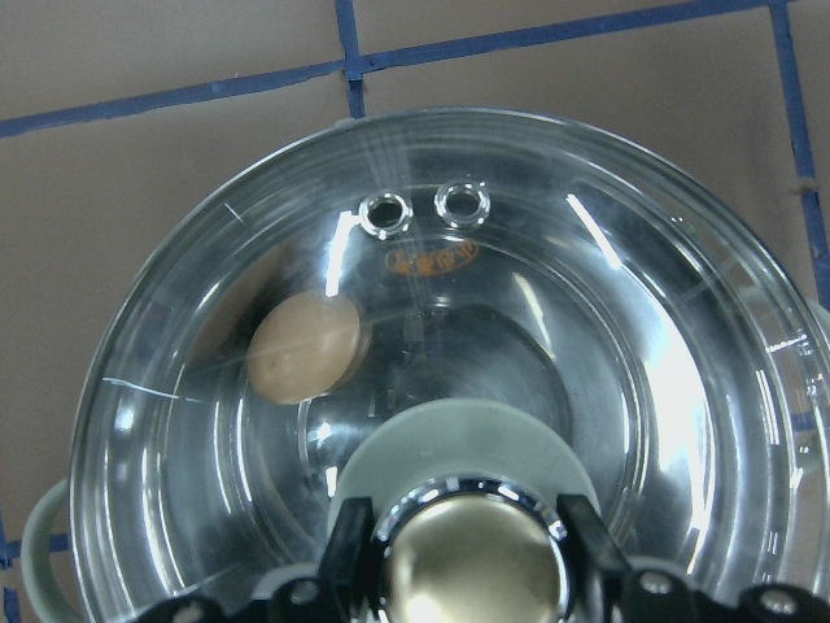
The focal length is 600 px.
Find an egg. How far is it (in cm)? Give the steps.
Position in the image: (305, 348)
Opposite edges: (259, 392), (350, 301)
Span in pixels = sqrt((350 - 259)^2 + (392 - 301)^2) = 129 px
Physical span: about 5.5 cm
Depth = focal length * physical span / span in pixels = 600 * 5.5 / 129 = 25.6 cm
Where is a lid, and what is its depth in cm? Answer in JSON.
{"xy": [623, 297], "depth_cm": 23.8}
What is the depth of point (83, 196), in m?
0.341
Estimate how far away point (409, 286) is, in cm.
26.2
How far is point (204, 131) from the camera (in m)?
0.340
